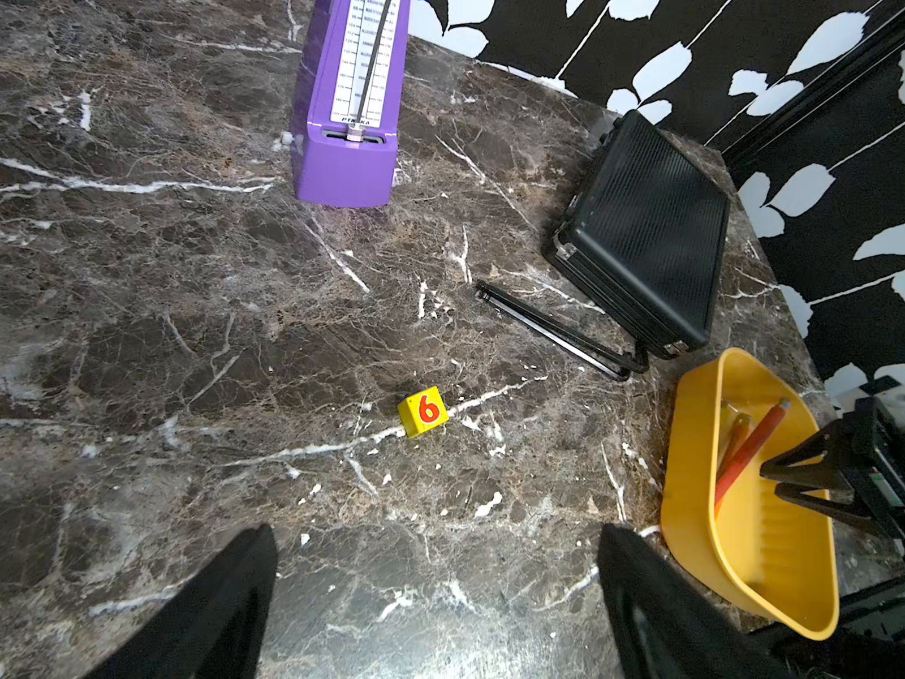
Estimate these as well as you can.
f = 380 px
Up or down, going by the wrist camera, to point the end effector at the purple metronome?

Up

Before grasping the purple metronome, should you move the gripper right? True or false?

False

